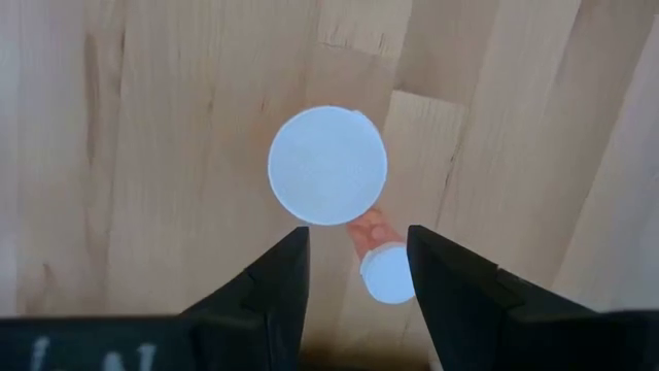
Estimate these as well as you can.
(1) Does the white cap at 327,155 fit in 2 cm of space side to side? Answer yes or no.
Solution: no
